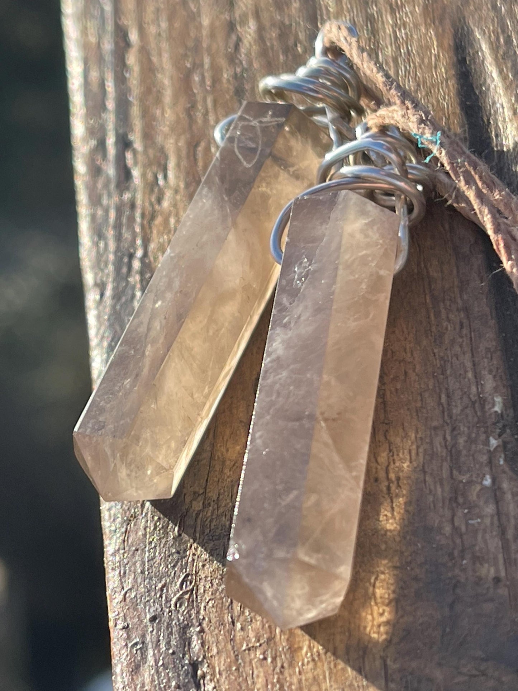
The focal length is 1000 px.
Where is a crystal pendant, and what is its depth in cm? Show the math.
Location: (313, 412)
Opposite edges: (282, 626), (347, 191)
Size in the image = sqrt((347 - 282)**2 + (626 - 191)**2) = 440 px
Physical size ~ 3.3 cm
Depth = focal length * physical size / size in the image = 1000 * 3.3 / 440 = 7.5 cm
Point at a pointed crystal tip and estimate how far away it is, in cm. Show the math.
Location: (198, 310)
Opposite edges: (110, 498), (292, 105)
Size in the image = sqrt((292 - 110)**2 + (498 - 105)**2) = 433 px
Physical size ~ 3.6 cm
Depth = focal length * physical size / size in the image = 1000 * 3.6 / 433 = 8.3 cm
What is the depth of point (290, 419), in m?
0.074
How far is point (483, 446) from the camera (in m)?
0.078
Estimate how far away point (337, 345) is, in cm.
7.6
